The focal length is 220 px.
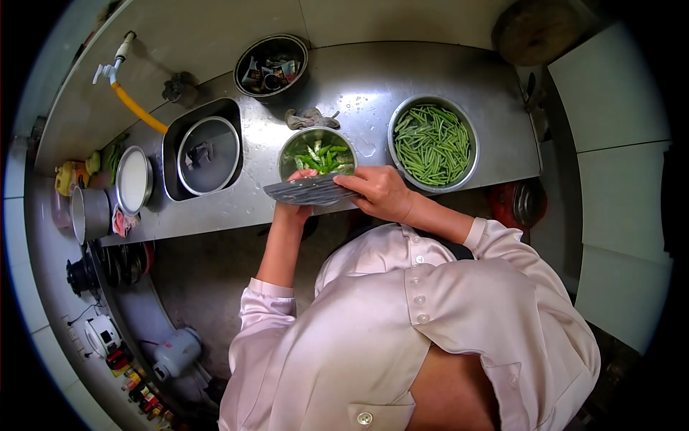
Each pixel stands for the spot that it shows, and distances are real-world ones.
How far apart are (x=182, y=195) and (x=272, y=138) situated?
48.5cm

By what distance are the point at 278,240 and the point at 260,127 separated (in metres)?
0.386

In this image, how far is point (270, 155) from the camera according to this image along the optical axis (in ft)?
1.949

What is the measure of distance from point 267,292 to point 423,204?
1.014 feet

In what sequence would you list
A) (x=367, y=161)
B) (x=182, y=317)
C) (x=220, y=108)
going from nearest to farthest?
(x=367, y=161) < (x=220, y=108) < (x=182, y=317)

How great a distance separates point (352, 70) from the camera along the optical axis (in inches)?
22.98

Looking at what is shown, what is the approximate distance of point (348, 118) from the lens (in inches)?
22.83

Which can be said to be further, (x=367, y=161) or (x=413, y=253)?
(x=367, y=161)

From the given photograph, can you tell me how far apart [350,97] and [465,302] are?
576 millimetres

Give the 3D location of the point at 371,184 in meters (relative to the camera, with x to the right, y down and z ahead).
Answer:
(0.042, -0.027, 0.327)

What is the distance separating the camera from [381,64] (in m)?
0.586

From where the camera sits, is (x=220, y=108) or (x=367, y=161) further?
(x=220, y=108)

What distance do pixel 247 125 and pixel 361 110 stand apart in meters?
0.339

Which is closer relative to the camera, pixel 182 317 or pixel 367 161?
pixel 367 161

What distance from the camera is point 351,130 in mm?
581

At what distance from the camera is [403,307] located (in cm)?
19.3

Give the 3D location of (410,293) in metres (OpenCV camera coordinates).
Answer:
(0.069, 0.093, 0.206)

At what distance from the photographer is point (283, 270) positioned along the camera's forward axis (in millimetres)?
375

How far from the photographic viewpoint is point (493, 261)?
0.214 meters

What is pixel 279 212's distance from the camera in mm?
382

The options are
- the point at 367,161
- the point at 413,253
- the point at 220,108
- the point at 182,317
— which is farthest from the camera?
the point at 182,317

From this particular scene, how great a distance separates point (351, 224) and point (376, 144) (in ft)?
2.569

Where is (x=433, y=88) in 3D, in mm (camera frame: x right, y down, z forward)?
(279, -352, 575)
